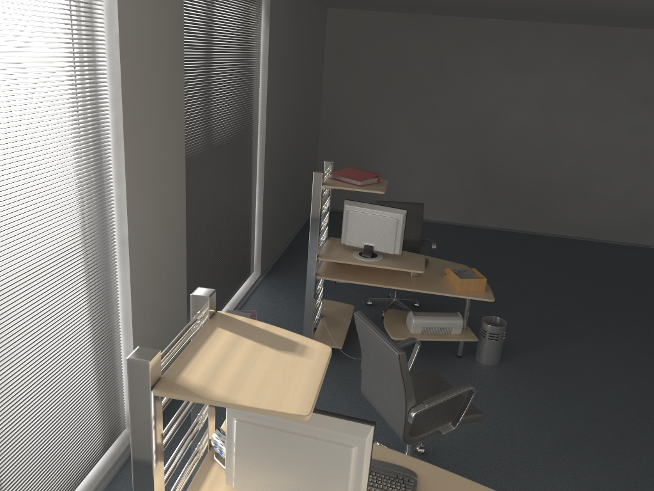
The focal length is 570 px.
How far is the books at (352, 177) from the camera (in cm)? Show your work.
Edges: (333, 171), (379, 182)
Real span ≈ 37.6 cm
Apparent span = √((379 - 333)² + (182 - 171)²) = 47 px
Depth = focal length × real span / apparent span = 570 × 37.6 / 47 = 456.0 cm
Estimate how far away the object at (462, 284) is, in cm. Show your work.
Edges: (443, 277), (486, 281)
Real span ≈ 35.1 cm
Apparent span = √((486 - 443)² + (281 - 277)²) = 43 px
Depth = focal length × real span / apparent span = 570 × 35.1 / 43 = 465.3 cm
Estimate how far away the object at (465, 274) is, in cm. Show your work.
Edges: (445, 269), (486, 281)
Real span ≈ 34.4 cm
Apparent span = √((486 - 445)² + (281 - 269)²) = 43 px
Depth = focal length × real span / apparent span = 570 × 34.4 / 43 = 456.0 cm
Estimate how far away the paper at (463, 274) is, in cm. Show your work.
Edges: (452, 271), (477, 278)
Real span ≈ 20.7 cm
Apparent span = √((477 - 452)² + (278 - 271)²) = 26 px
Depth = focal length × real span / apparent span = 570 × 20.7 / 26 = 453.8 cm
